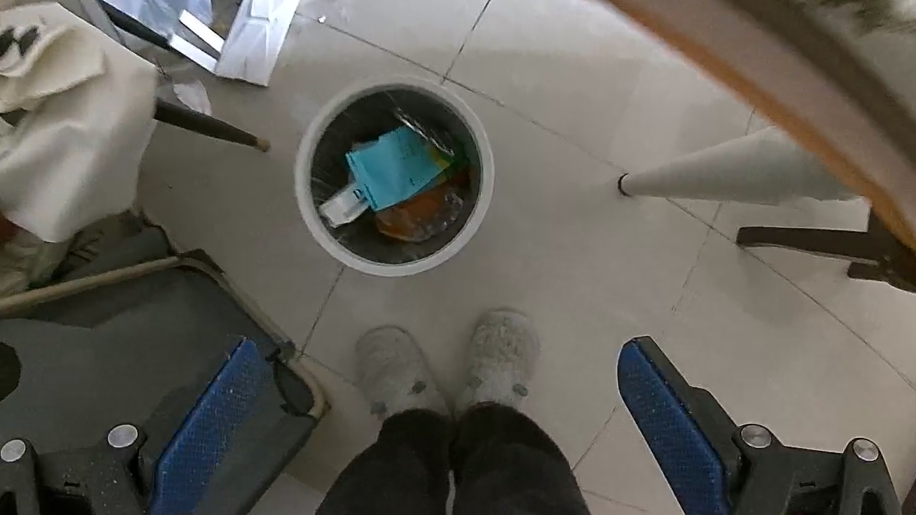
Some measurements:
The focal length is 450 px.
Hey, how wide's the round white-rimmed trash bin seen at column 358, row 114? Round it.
10 in
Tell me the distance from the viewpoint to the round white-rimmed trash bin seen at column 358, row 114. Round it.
24 in
